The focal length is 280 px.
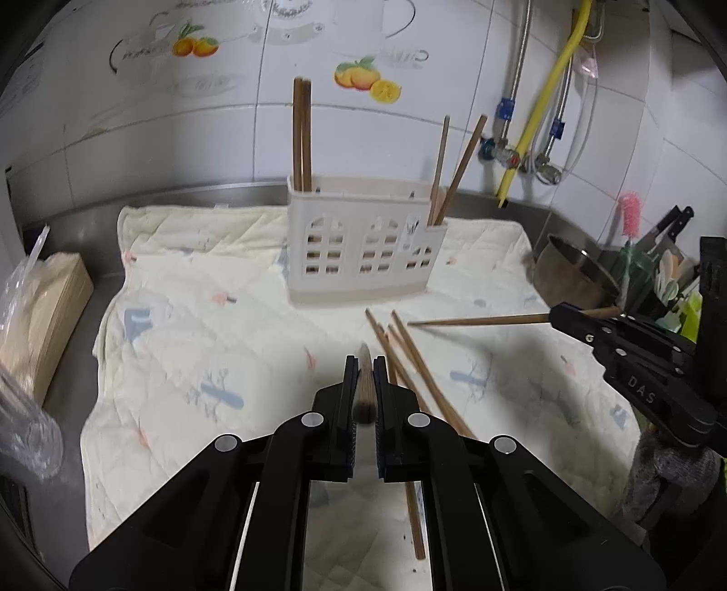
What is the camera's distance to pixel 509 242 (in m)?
0.522

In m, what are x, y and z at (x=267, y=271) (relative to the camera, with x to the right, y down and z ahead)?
(-0.135, -0.031, 0.367)

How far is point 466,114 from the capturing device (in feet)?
1.217

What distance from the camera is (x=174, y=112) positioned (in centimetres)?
24.3

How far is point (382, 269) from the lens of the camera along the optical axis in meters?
0.329

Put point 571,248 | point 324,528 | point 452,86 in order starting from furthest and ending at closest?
point 571,248, point 452,86, point 324,528

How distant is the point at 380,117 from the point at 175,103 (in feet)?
0.957

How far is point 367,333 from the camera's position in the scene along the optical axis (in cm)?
31.7

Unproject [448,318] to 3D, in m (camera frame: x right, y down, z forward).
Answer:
(0.109, 0.032, 0.359)

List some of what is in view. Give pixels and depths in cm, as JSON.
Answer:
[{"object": "holder", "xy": [364, 246], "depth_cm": 29.7}]

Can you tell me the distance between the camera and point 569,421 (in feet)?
0.794

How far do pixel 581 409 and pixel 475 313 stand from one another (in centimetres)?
20.7

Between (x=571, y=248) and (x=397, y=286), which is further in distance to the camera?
(x=571, y=248)

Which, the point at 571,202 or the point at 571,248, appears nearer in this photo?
the point at 571,248

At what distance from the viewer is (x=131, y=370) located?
0.671 feet

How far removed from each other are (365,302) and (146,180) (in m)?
0.364

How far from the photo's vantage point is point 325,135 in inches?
13.47

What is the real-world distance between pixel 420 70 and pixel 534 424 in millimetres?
482
